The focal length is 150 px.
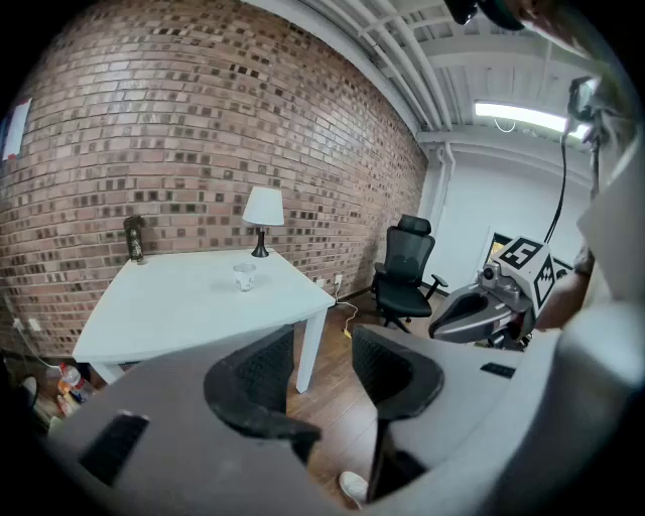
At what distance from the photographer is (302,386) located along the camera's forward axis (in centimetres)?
74.9

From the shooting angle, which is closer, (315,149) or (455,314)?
(455,314)

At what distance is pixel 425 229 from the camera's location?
55.24 inches

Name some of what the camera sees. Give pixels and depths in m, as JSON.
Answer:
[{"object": "cup", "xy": [243, 277], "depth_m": 0.471}]

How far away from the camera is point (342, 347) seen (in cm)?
120.0

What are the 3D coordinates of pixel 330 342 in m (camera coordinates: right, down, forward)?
(0.060, 0.774, 1.233)

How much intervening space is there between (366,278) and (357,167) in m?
1.392

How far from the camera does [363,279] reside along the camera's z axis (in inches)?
77.61

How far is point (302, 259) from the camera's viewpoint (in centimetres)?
118.7

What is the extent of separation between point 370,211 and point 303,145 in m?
0.982

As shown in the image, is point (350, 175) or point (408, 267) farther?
point (408, 267)

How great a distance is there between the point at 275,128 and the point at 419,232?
61.23 inches

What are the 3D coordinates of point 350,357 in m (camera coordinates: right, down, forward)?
(0.223, 0.852, 1.111)

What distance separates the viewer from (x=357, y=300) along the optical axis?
6.354 feet

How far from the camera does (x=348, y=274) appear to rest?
1.690 m

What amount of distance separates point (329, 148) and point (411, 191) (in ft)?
6.079

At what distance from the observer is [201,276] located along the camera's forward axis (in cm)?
49.9

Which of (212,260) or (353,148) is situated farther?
(353,148)
